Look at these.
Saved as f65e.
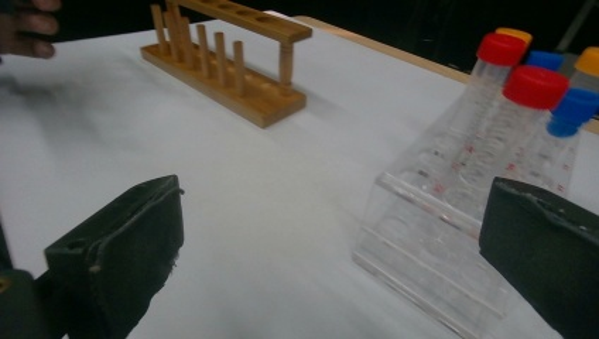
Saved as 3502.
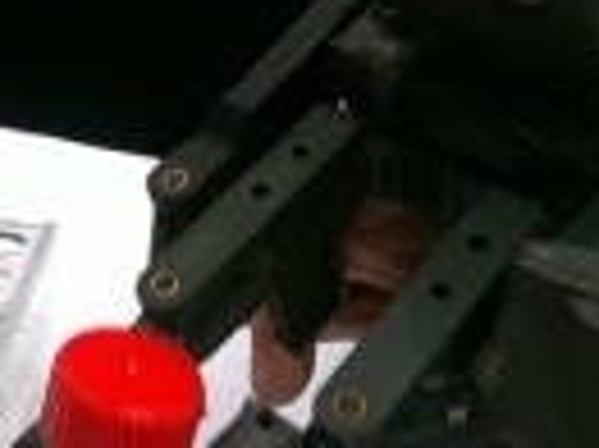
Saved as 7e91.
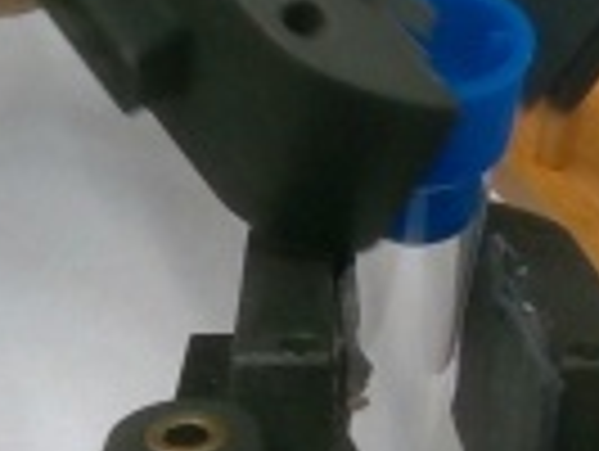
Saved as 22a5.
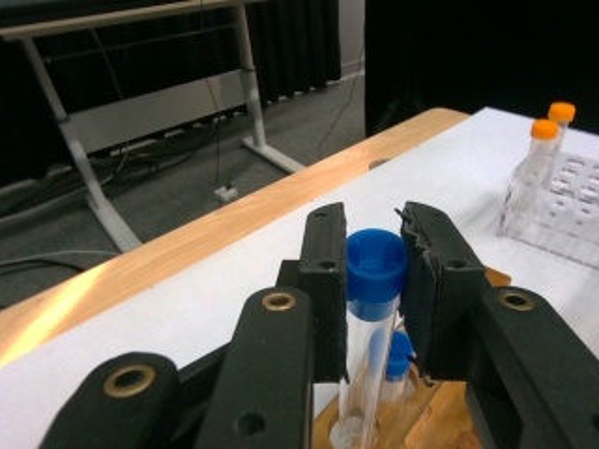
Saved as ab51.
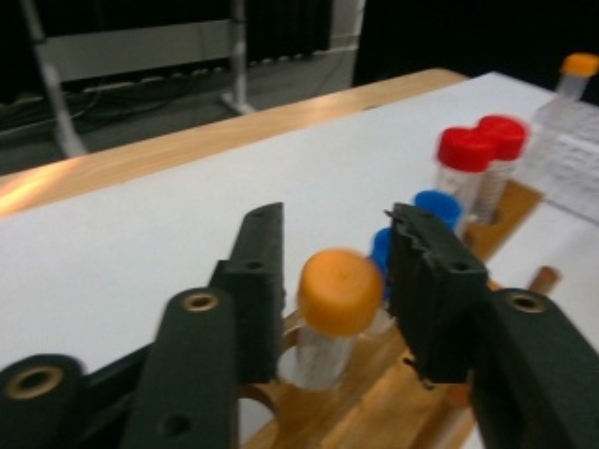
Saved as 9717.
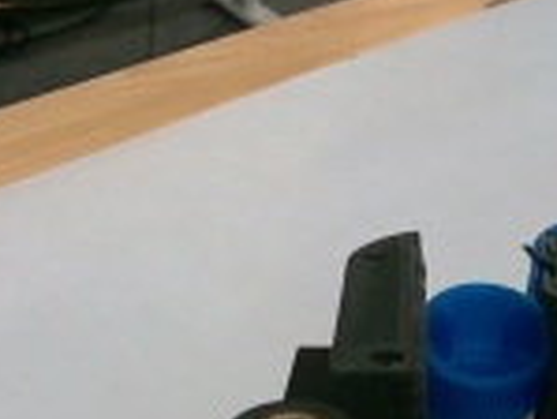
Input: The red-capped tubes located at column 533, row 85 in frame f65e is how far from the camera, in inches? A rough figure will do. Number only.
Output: 5
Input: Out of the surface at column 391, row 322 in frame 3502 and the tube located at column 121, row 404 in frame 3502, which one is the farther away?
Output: surface at column 391, row 322 in frame 3502
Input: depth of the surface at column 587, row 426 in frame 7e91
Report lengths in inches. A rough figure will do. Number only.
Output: 3
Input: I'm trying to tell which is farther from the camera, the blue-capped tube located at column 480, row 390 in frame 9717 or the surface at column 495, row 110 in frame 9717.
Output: surface at column 495, row 110 in frame 9717
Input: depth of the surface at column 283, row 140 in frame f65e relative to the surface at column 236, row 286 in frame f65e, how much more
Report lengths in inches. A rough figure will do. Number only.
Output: 5
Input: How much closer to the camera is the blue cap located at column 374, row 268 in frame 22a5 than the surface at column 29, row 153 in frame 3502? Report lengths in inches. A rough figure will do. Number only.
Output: 18
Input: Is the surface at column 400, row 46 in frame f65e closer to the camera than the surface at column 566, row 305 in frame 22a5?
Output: No
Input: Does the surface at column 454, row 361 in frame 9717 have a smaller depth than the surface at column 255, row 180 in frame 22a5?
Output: Yes
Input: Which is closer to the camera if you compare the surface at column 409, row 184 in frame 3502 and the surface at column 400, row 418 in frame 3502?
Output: surface at column 400, row 418 in frame 3502
